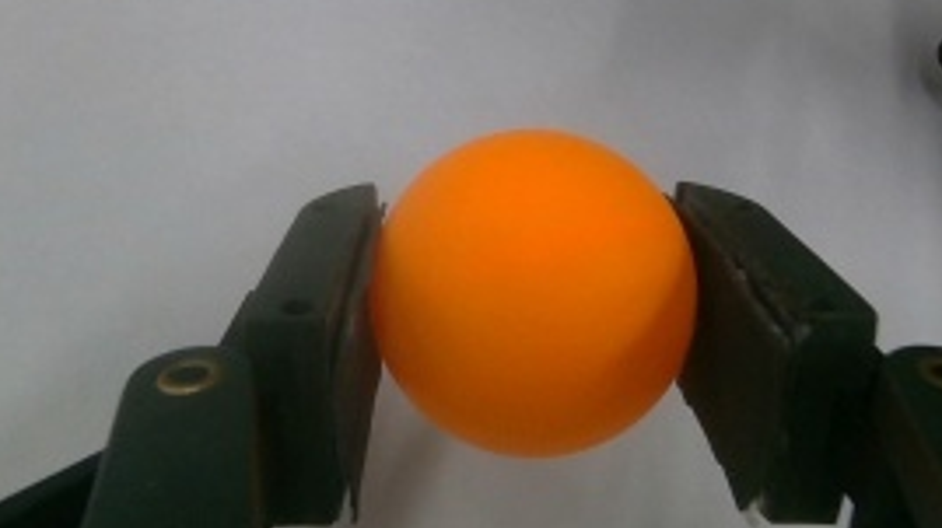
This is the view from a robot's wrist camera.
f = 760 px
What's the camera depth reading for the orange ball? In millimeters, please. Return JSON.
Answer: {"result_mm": 69}
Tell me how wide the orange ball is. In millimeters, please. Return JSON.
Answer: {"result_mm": 34}
